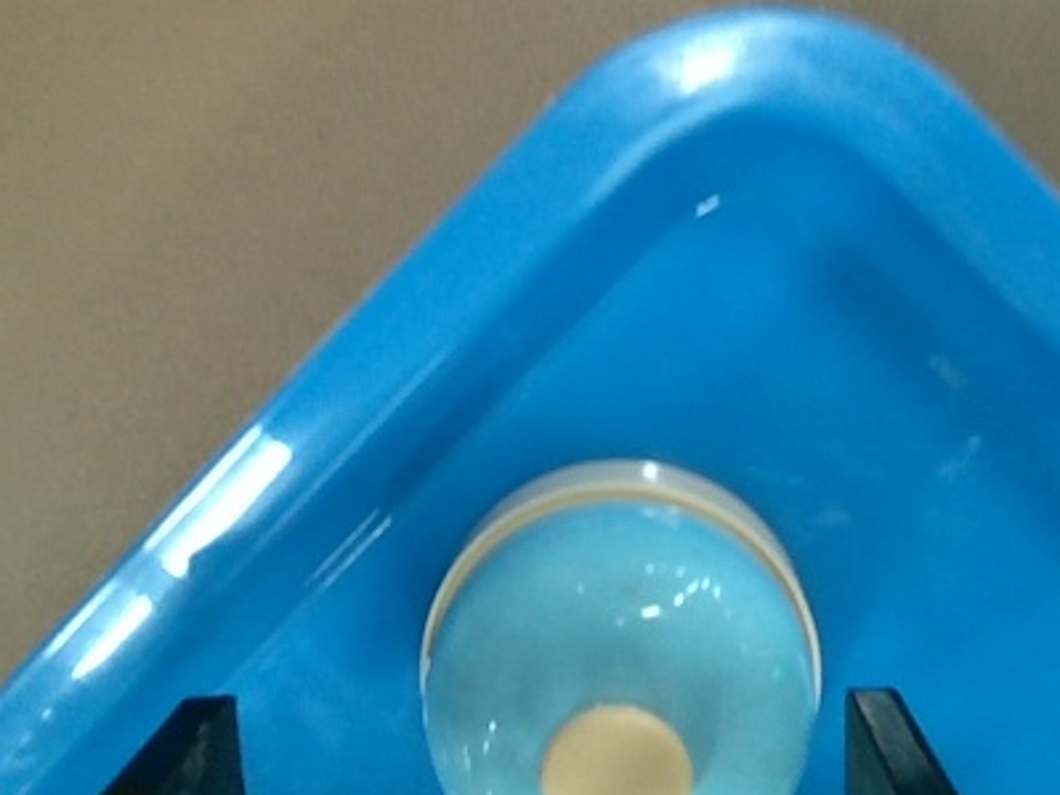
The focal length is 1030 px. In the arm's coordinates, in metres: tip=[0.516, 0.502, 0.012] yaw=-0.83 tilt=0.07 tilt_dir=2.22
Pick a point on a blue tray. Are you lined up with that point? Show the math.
Blue tray: at (761, 264)
Going straight down, the gripper lands at: (543, 711)
Gap right in the picture: about 0.035 m
Gap up in the picture: about 0.071 m
Picture right, in the arm's axes = (cos(yaw), sin(yaw)) = (cos(-0.83), sin(-0.83)) = (0.675, -0.738)
Picture up, in the arm's axes = (-sin(yaw), cos(yaw)) = (0.738, 0.675)
Move = gap right * picture right + gap up * picture up = 0.035 * (0.675, -0.738) + 0.071 * (0.738, 0.675) = (0.076, 0.022) m
New position = tip + move = (0.516, 0.502) + (0.076, 0.022) = (0.592, 0.524) m
Distance to move = sqrt(0.076^2 + 0.022^2) = 0.079 m
Lined up (within 0.02 m)? 0.079 >= 0.02, so no
